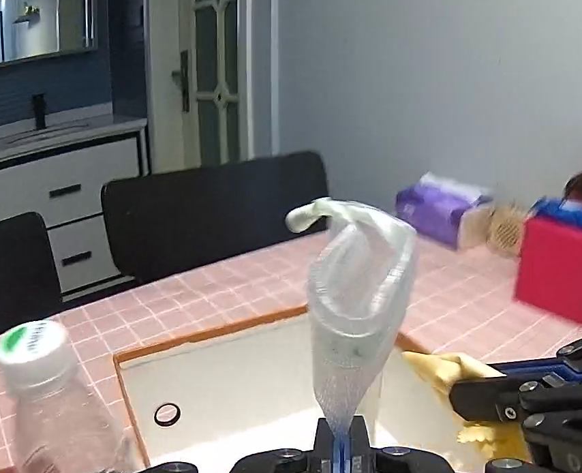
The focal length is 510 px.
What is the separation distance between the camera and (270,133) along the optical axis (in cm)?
138.3

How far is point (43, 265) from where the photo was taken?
2.286 ft

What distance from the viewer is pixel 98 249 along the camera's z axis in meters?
2.103

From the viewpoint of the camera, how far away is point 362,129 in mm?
1106

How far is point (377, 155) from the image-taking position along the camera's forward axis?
109.1cm

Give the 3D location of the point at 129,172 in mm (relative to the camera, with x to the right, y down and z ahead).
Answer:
(-689, -283, 2096)

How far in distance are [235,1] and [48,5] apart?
1.158 meters

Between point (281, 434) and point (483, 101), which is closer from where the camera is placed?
point (281, 434)

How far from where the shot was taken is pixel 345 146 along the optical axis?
1.169m

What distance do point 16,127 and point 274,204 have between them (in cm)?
187.5

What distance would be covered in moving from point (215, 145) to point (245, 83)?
54.5cm

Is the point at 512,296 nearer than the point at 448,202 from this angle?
Yes

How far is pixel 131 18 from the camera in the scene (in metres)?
2.061

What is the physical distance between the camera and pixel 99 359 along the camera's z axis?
0.555 metres

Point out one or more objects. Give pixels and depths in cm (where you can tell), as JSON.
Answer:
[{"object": "clear plastic bottle", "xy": [58, 419]}, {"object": "tray", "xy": [221, 392], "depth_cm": 41.7}, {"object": "translucent white mesh pouch", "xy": [358, 324]}, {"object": "yellow cloth", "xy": [443, 368], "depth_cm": 20.0}]

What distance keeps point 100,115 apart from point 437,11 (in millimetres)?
2003

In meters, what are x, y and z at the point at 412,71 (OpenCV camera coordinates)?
(0.230, -0.330, 0.950)
